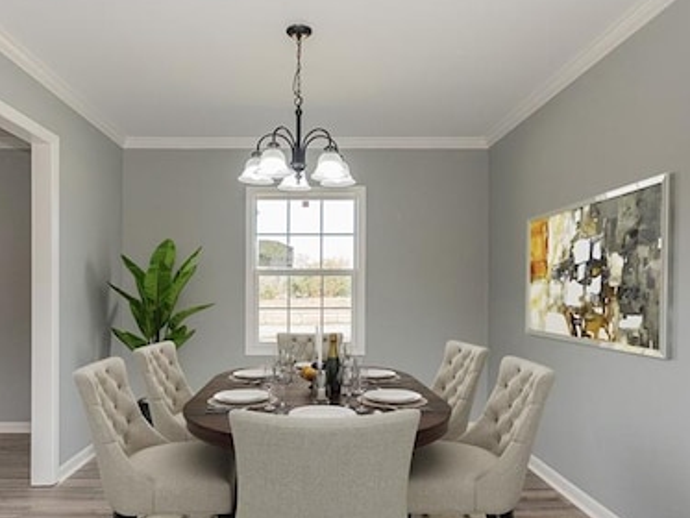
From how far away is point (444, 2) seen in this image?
291 cm

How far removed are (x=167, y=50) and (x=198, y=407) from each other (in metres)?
2.03

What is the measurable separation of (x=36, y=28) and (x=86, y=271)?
1.84 m

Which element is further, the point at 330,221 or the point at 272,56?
the point at 330,221

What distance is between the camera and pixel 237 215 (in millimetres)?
5355

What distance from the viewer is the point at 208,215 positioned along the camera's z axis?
5.33 m

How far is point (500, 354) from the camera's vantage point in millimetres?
5043

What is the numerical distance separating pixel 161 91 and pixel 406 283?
2568mm

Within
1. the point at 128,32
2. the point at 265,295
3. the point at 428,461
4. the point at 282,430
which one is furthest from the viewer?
the point at 265,295

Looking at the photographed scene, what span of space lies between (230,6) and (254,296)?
2.89 meters

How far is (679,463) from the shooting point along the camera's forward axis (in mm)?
2625

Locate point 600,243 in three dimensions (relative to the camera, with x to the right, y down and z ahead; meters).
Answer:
(1.34, -0.07, 3.33)

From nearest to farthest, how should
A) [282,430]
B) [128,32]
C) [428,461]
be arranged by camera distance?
[282,430]
[428,461]
[128,32]

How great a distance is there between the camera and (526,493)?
12.4 feet

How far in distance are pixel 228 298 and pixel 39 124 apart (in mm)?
2188

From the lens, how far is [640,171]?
118 inches

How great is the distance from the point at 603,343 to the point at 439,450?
1157 millimetres

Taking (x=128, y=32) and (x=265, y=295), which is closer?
(x=128, y=32)

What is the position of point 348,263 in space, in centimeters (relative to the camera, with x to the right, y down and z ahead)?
(2, 5, 544)

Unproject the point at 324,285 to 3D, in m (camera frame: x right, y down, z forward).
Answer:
(-0.19, 0.25, 5.42)

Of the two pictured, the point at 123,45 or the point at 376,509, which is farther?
the point at 123,45

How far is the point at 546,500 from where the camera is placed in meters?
3.63

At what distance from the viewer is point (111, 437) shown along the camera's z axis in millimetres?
2329
